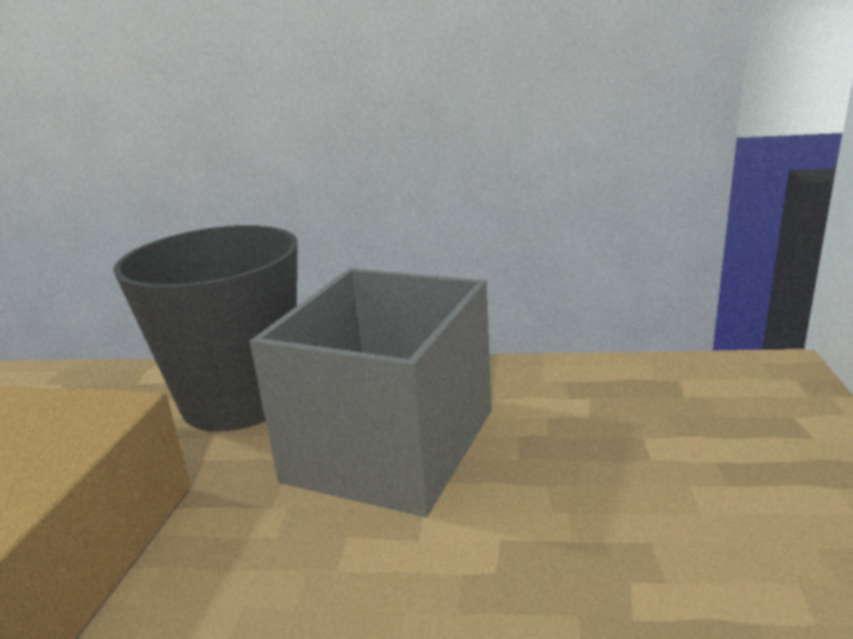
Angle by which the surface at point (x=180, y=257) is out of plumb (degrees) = 9°
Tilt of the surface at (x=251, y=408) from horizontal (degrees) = 81°
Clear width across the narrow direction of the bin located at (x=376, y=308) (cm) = 6.7 centimeters
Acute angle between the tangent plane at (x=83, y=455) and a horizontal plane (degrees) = 0°
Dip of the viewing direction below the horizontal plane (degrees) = 25°
